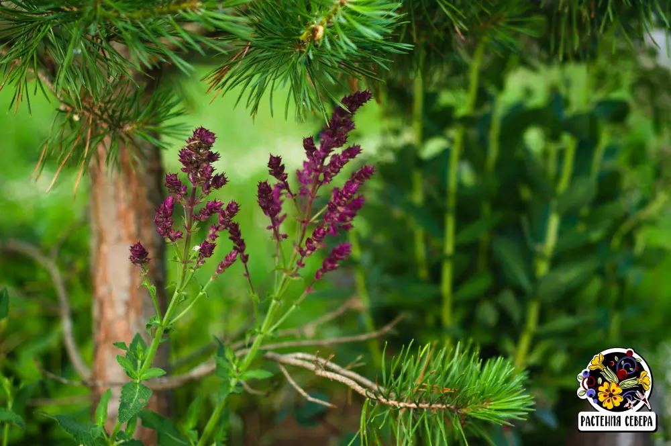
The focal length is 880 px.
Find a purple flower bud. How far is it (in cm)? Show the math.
Pixel: (166, 219)
Edges: (165, 199), (168, 239)
Apparent span = sqrt((168 - 165)^2 + (239 - 199)^2) = 40 px
Physical span: about 2.9 cm
Distance = focal length * physical span / apparent span = 880 * 2.9 / 40 = 63.8 cm
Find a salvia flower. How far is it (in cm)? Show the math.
Pixel: (330, 144)
Edges: (300, 195), (366, 91)
Apparent span = sqrt((366 - 300)^2 + (195 - 91)^2) = 123 px
Physical span: about 9.0 cm
Distance = focal length * physical span / apparent span = 880 * 9.0 / 123 = 64.4 cm
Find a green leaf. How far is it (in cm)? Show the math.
Pixel: (565, 279)
Edges: (537, 294), (598, 260)
Apparent span = sqrt((598 - 537)^2 + (294 - 260)^2) = 70 px
Physical span: about 8.0 cm
Distance = focal length * physical span / apparent span = 880 * 8.0 / 70 = 100.6 cm
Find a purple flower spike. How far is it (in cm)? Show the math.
Pixel: (201, 160)
Edges: (194, 130), (208, 193)
Apparent span = sqrt((208 - 194)^2 + (193 - 130)^2) = 65 px
Physical span: about 4.5 cm
Distance = focal length * physical span / apparent span = 880 * 4.5 / 65 = 60.9 cm
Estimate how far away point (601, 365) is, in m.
0.794
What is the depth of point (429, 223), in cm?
103.5
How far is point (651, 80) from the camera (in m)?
1.091
